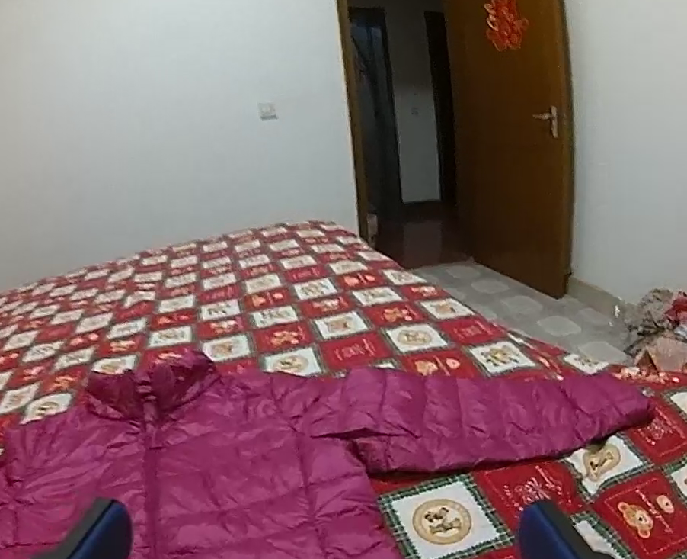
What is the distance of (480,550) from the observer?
0.326 m

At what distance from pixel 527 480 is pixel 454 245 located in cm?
320.7

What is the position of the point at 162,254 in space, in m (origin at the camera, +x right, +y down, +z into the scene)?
(-0.582, -0.097, 1.444)

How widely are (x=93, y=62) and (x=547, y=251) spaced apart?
2540mm

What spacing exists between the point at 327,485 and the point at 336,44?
246.0 centimetres

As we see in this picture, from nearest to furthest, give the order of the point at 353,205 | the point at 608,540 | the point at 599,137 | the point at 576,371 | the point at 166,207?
1. the point at 608,540
2. the point at 576,371
3. the point at 599,137
4. the point at 166,207
5. the point at 353,205

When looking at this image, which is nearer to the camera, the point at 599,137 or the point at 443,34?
the point at 599,137

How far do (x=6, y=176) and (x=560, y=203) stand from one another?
9.170 ft

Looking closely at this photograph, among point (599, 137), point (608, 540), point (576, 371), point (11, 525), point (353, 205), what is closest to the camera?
point (608, 540)

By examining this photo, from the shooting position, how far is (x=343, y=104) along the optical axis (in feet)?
8.121

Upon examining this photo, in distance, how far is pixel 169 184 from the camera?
2.242 metres

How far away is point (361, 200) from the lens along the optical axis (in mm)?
2675

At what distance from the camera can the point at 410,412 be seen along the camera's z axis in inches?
18.98

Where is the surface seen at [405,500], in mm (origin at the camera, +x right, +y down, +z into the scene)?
(59, 199, 391)

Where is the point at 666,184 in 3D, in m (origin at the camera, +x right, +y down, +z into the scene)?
(1.364, -0.476, 1.625)

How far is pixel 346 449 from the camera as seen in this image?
17.20 inches

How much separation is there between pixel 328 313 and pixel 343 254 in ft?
1.211

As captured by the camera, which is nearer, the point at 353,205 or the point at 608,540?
the point at 608,540

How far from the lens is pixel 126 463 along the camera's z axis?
0.449 metres

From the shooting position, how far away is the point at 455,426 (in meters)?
0.465

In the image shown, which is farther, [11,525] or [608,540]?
[11,525]

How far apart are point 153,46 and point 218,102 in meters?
0.467

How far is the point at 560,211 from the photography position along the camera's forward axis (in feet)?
7.328
